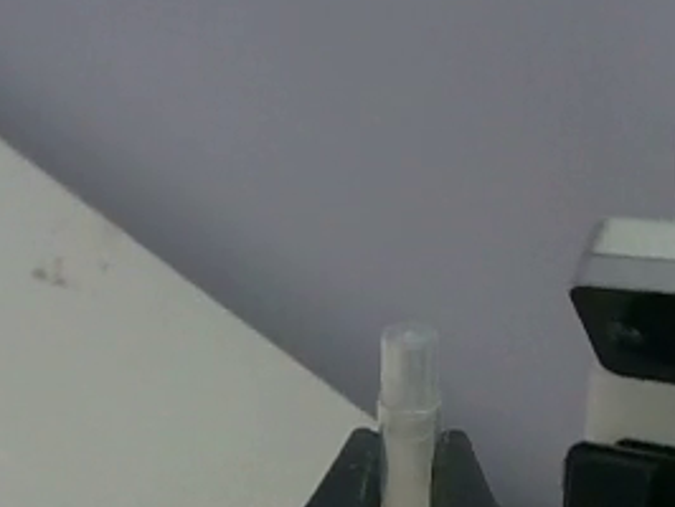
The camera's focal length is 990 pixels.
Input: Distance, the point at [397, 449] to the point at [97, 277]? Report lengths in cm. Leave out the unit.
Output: 63.9
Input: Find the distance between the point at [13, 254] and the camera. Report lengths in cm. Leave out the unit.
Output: 72.9
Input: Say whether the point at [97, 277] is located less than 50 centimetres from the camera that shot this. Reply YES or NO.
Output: NO.
